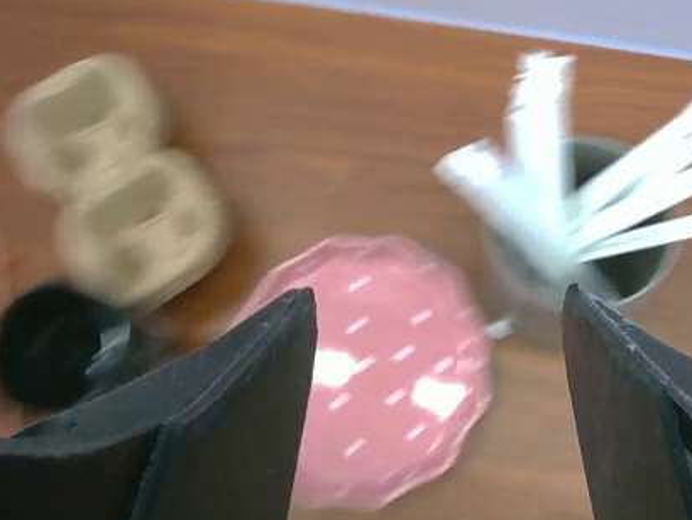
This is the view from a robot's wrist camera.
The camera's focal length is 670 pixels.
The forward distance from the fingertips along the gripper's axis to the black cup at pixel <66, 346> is 15.0 centimetres.
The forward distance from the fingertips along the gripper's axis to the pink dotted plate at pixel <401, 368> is 15.6 centimetres.
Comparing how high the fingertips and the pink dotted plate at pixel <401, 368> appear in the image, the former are higher.
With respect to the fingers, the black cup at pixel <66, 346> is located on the left.
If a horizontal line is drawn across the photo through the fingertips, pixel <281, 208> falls above it.
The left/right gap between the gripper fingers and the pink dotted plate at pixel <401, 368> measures 3.0 centimetres left.
